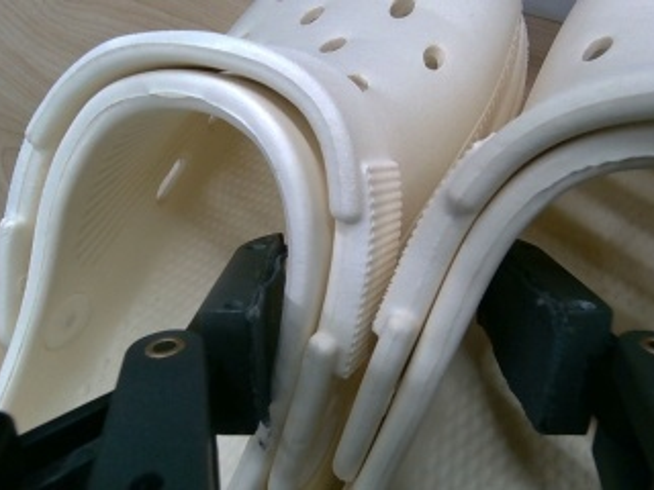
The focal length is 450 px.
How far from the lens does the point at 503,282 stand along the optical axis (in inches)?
3.32

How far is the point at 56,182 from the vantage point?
0.103m

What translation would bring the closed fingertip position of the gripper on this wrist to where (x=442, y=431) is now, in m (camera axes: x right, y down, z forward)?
(0.020, 0.050, 0.020)

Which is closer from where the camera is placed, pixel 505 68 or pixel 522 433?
pixel 505 68

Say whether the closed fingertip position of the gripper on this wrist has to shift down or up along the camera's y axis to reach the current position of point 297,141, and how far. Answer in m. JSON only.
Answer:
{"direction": "up", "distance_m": 0.025}

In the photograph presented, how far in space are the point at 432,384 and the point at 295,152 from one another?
0.048m

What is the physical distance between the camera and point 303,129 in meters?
0.079

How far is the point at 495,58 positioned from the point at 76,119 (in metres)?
0.093

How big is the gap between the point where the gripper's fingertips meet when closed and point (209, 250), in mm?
94

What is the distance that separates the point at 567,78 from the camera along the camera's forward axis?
0.091m

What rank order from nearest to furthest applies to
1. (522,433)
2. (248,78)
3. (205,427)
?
(205,427)
(248,78)
(522,433)

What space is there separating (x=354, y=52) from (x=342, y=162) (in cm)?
3.0

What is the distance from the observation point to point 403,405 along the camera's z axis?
7.9 centimetres

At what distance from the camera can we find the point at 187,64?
0.284ft

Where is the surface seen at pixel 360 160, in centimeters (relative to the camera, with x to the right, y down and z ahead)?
(0.6, -1.4, 7.4)

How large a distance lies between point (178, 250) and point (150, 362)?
0.122 m

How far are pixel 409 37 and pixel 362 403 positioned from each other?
74 mm

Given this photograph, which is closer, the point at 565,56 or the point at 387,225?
the point at 387,225

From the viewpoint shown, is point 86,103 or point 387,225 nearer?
point 387,225

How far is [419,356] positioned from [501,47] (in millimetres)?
74

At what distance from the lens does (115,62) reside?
9.0 centimetres

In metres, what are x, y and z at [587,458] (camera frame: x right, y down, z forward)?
(0.072, 0.059, 0.119)

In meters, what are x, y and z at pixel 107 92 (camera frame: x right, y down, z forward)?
(-0.045, -0.031, 0.093)

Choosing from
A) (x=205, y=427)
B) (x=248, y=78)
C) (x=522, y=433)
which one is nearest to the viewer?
(x=205, y=427)

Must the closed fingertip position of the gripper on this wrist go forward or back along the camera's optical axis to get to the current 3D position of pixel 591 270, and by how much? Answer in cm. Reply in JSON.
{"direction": "forward", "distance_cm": 2.7}

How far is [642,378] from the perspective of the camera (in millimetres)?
55

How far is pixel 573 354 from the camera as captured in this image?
0.215 feet
